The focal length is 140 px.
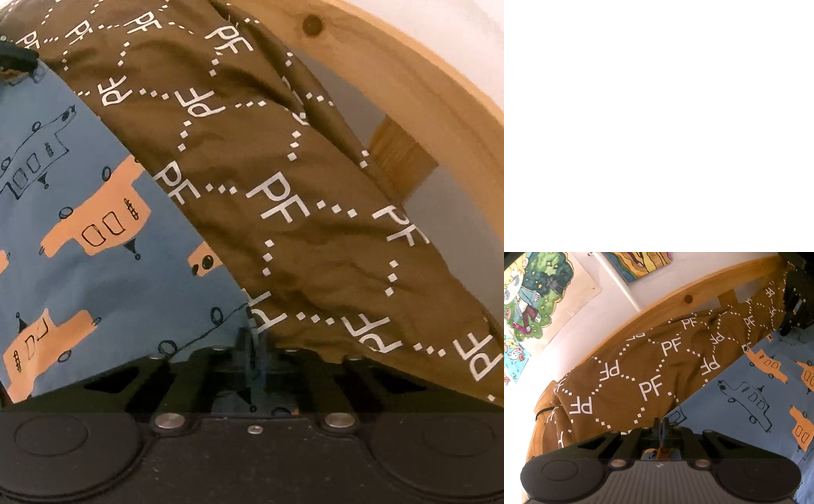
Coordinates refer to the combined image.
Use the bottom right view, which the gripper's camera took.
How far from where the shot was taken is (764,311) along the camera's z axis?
0.789 feet

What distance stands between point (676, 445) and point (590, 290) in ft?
1.126

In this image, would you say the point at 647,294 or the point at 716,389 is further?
the point at 647,294

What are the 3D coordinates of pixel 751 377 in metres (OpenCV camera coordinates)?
(0.136, -0.013, 0.185)

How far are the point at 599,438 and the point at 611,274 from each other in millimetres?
330

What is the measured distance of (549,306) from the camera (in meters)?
0.225

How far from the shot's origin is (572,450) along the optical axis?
0.204ft

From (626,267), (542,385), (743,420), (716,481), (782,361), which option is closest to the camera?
(716,481)

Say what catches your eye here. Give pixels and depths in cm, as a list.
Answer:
- blue pants [755,392]: 17.0 cm
- wooden bed rail [678,302]: 26.0 cm
- brown blanket [639,376]: 20.0 cm

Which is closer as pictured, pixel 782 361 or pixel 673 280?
pixel 782 361

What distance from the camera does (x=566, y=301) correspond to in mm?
236

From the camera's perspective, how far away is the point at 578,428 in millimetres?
148

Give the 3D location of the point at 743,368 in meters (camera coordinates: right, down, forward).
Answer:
(0.129, -0.027, 0.198)

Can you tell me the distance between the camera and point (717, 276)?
23.7cm

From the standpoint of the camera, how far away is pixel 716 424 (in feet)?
0.509

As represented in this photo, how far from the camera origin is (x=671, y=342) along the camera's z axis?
21.8cm

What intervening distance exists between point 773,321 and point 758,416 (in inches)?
9.88

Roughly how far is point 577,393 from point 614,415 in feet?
0.204
